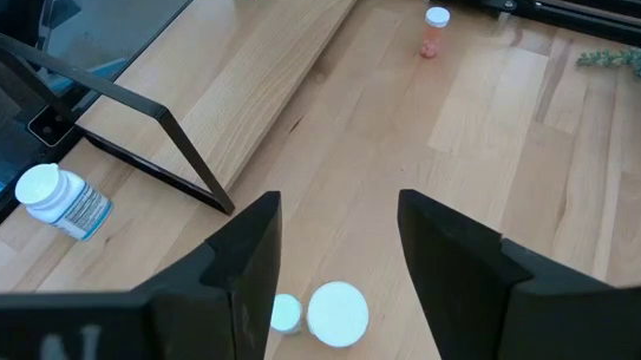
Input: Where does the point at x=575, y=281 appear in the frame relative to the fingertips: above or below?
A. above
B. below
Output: B
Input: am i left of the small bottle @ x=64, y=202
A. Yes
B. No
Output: B
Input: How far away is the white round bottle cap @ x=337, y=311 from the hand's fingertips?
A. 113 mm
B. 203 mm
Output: B
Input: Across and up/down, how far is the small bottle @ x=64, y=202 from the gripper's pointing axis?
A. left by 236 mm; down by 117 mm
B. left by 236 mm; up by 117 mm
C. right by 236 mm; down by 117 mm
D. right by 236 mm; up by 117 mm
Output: A
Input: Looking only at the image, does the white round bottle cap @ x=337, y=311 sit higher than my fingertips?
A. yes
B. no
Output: B
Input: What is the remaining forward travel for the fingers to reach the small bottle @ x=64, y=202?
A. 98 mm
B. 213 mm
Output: B
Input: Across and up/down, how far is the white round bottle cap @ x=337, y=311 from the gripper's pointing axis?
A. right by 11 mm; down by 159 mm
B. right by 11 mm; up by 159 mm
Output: A
